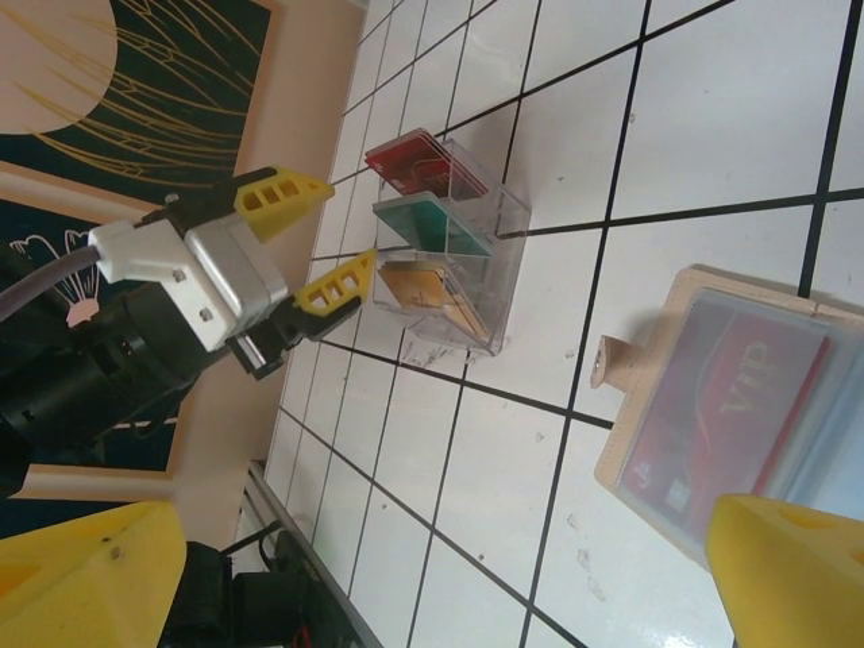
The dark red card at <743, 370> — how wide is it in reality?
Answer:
5.1 cm
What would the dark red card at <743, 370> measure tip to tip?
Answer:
8.6 cm
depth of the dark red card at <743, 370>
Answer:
19.4 cm
